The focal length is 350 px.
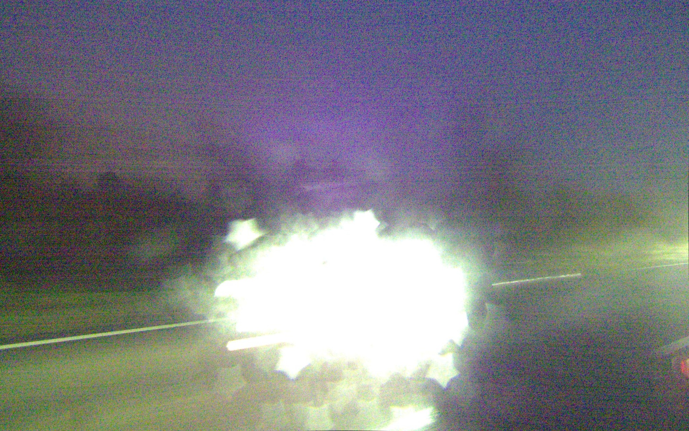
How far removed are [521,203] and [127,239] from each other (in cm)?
1473

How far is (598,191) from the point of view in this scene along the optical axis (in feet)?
60.8

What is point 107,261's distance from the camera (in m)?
7.68

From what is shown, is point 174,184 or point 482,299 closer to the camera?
point 482,299

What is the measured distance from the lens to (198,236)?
8.64m

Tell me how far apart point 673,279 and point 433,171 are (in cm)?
695

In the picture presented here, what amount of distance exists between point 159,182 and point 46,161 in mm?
2437

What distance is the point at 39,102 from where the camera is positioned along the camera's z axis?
797 centimetres

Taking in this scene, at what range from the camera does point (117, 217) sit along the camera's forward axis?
25.4ft

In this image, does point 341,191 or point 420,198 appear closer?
point 341,191

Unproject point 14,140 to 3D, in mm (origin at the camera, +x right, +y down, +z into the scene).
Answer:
(-6614, -1476, 7034)

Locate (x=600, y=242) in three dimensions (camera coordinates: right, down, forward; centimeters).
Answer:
(1330, 123, 1856)

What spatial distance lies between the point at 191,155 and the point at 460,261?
732cm

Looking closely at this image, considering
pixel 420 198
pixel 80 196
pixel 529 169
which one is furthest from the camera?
pixel 529 169

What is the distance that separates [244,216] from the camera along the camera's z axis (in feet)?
29.9

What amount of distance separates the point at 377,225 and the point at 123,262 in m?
7.14

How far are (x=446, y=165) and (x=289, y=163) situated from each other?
8153 mm

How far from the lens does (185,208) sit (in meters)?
9.18

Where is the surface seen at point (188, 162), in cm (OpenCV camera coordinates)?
(-392, -131, 872)

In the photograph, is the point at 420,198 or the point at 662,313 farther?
the point at 420,198

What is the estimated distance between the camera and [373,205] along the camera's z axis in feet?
38.8

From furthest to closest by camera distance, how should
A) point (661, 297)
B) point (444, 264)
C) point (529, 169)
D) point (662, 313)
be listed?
point (529, 169) → point (661, 297) → point (662, 313) → point (444, 264)

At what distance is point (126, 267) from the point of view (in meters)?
7.80
